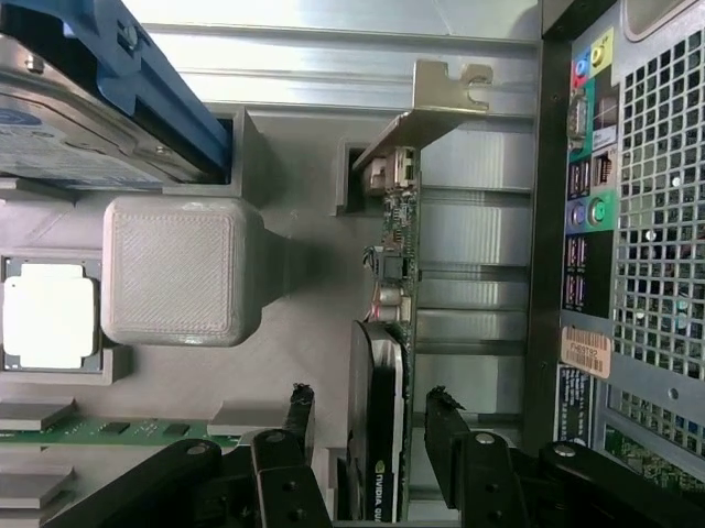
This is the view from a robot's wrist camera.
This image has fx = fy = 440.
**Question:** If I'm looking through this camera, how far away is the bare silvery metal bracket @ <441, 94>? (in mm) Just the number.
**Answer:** 102

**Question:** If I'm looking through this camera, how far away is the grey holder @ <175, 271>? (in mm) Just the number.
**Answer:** 80

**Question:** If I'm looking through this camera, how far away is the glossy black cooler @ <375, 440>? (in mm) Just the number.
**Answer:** 148

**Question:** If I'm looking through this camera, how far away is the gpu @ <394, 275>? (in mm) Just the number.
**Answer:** 153

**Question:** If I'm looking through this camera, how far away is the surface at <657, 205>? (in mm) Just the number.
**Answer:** 153

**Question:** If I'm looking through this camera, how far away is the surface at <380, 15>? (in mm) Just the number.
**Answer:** 226

